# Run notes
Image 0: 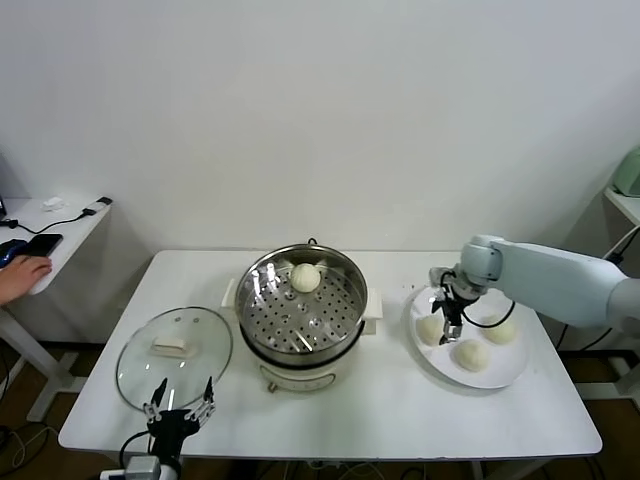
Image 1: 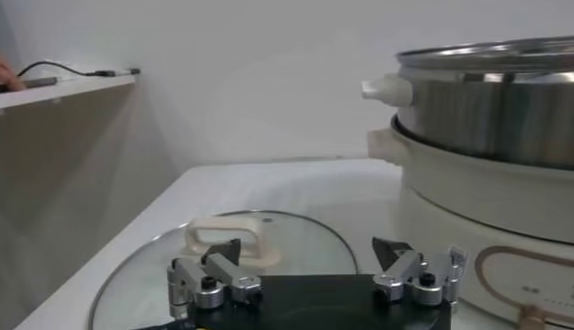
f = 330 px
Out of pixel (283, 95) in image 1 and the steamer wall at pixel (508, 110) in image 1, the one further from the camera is pixel (283, 95) in image 1.
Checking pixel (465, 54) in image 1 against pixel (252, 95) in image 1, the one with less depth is pixel (465, 54) in image 1.
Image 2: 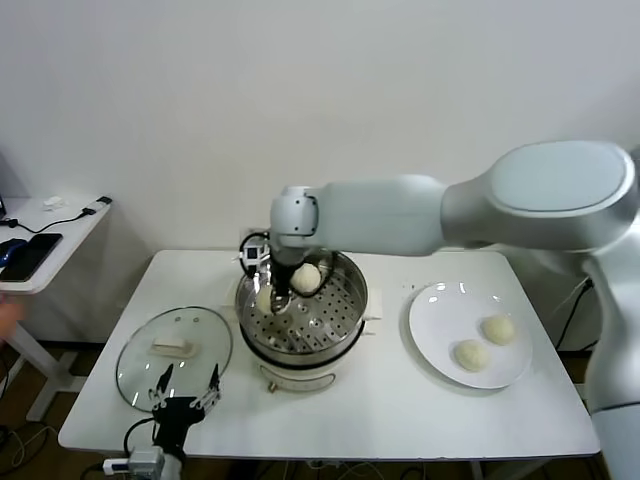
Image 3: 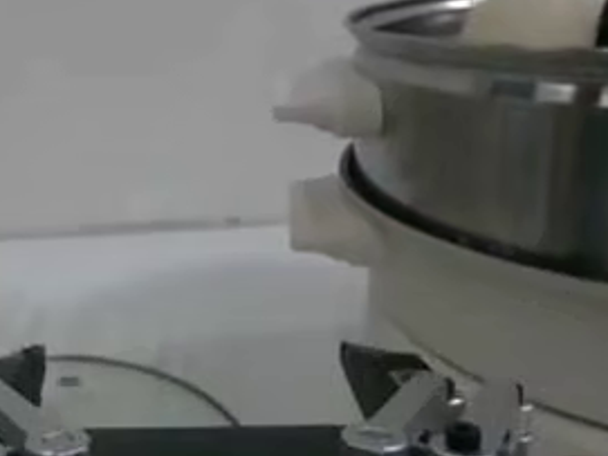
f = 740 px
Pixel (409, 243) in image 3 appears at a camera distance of 30.8 centimetres.
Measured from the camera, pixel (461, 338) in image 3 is 30.8 centimetres away.
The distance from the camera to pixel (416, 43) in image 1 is 61.5 centimetres.
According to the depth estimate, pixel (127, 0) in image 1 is 64.7 centimetres from the camera.
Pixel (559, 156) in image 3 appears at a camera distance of 24.9 centimetres.
